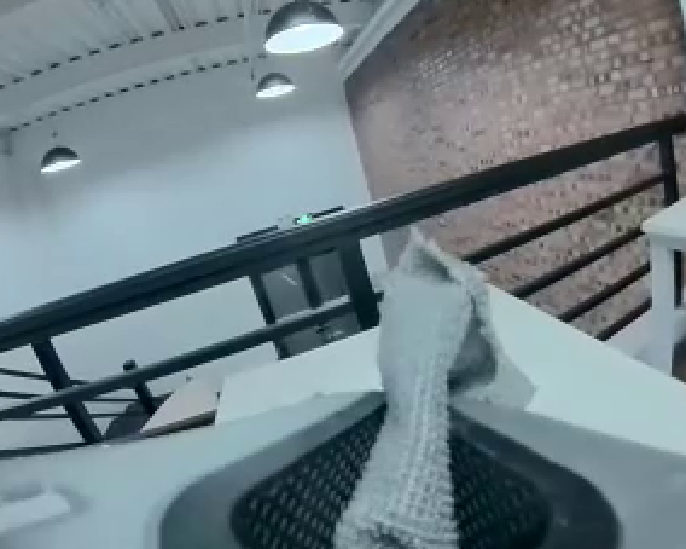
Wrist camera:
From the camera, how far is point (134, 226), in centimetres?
Approximately 513.5 centimetres.

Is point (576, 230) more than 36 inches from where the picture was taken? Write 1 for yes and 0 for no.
1

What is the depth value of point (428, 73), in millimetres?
Approximately 3075 millimetres.

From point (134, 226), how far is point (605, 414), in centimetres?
Approximately 591.9 centimetres.

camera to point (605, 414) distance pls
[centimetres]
Approximately 37.2 centimetres.

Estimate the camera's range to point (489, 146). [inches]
Approximately 103.5 inches.

